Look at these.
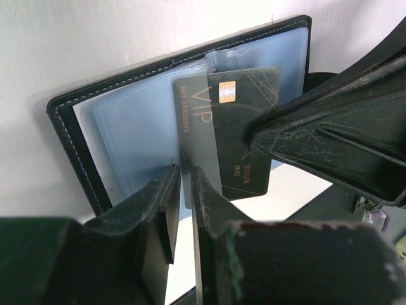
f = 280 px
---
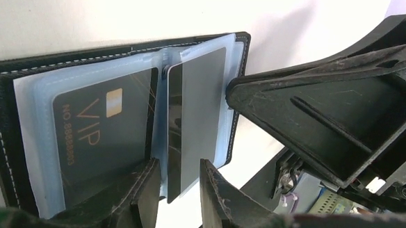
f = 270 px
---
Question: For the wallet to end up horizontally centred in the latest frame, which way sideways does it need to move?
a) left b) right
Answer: b

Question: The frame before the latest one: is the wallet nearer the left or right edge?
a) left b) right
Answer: a

